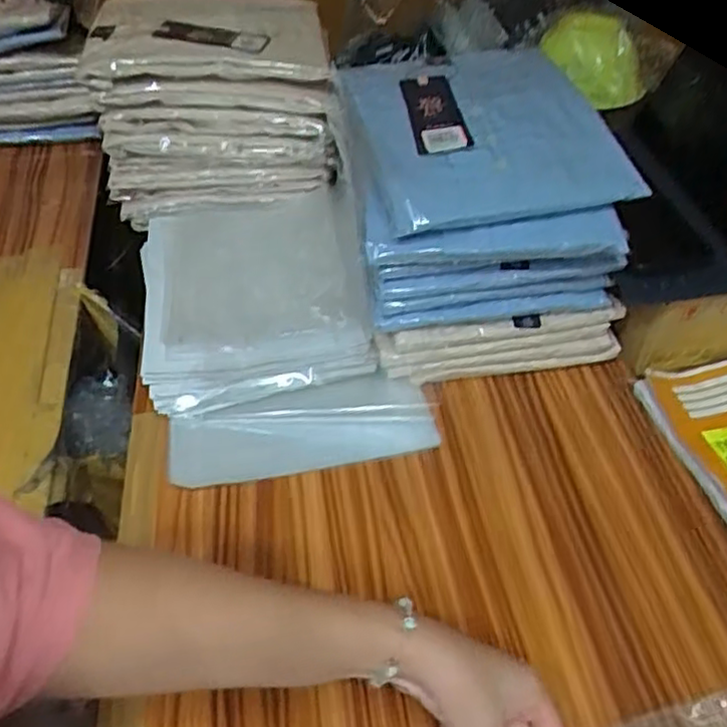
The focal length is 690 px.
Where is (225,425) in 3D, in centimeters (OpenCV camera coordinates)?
(-12.6, 5.6, 63.0)

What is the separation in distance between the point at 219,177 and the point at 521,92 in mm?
352

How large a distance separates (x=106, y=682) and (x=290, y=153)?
60.2 centimetres

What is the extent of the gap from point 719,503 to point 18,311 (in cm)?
71.0

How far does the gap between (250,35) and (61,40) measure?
290 mm

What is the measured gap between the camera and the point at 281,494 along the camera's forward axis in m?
0.582

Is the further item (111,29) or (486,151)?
(111,29)

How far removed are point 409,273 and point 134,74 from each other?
0.373 m

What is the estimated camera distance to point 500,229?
0.565 metres

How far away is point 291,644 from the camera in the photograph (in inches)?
14.35

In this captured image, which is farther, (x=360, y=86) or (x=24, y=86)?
(x=24, y=86)

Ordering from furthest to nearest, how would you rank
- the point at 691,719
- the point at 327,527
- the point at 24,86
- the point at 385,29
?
the point at 24,86
the point at 385,29
the point at 327,527
the point at 691,719

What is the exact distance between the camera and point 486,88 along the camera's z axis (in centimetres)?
64.9

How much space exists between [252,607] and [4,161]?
89.4cm

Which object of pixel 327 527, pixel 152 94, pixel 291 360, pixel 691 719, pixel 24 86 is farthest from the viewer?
pixel 24 86

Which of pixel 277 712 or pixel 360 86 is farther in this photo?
pixel 360 86

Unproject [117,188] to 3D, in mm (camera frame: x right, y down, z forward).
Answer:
(-282, -201, 797)

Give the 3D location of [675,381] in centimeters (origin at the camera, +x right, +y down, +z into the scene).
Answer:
(29.3, 1.7, 65.1)

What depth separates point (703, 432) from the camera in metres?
0.610

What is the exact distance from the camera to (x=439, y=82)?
0.659m

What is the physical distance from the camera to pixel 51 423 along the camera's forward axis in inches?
25.68

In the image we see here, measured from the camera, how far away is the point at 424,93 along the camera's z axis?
637 mm

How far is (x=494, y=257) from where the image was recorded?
0.580 m
